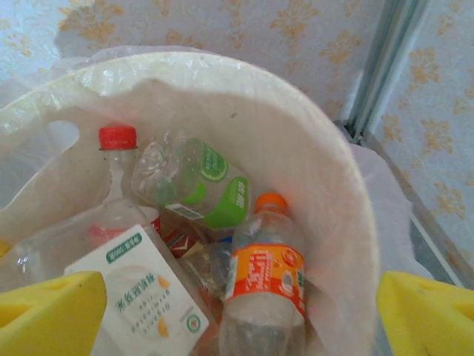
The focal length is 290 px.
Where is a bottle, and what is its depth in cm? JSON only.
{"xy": [262, 322], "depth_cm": 18.0}
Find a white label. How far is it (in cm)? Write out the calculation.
Location: (153, 318)
Edge pixels: (104, 327), (176, 276)
Span in pixels = √((176 - 104)² + (327 - 276)²) = 88 px
Actual span ≈ 4.9 cm
Depth = focal length × actual span / span in pixels = 290 × 4.9 / 88 = 16.1 cm
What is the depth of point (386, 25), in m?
0.370
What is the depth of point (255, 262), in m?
0.210
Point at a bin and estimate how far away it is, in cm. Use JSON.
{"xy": [244, 110], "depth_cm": 22.8}
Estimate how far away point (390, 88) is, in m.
0.440
